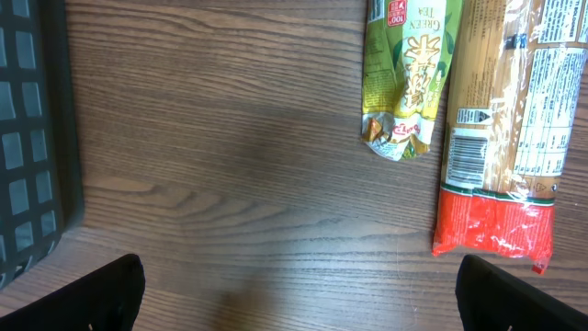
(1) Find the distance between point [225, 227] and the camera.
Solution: Roughly 0.297 meters.
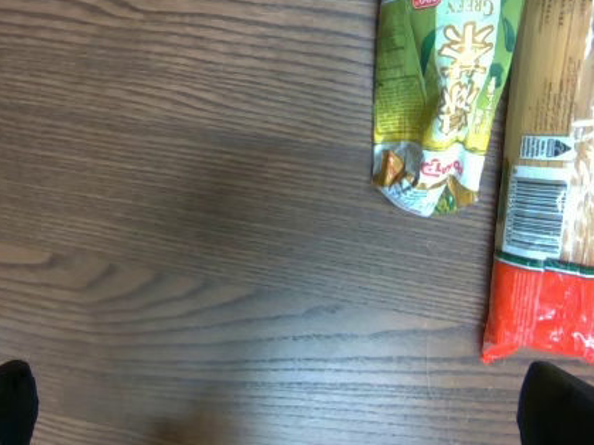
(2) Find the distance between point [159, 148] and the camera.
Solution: Roughly 0.266 meters.
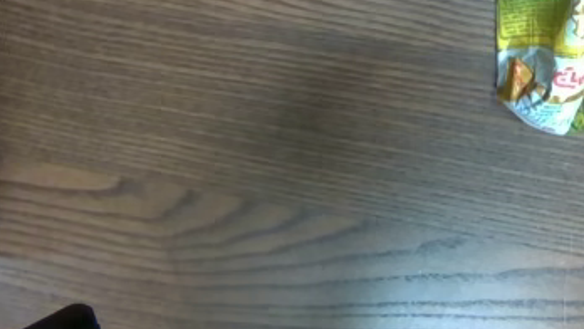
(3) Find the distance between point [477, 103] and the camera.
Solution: Roughly 0.248 meters.
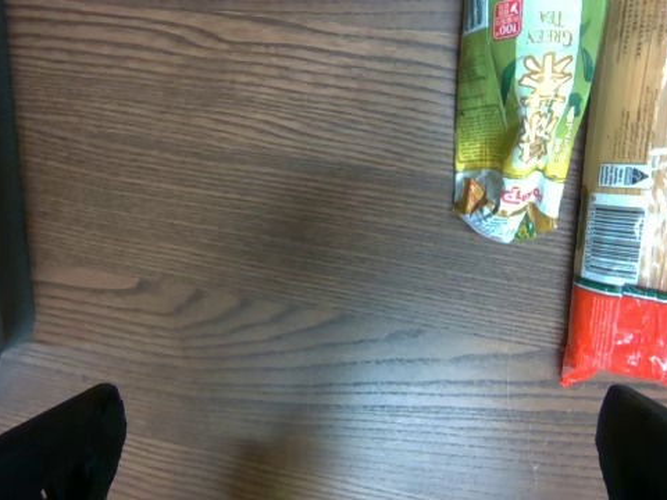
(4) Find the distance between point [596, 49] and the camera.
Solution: Roughly 0.190 meters.
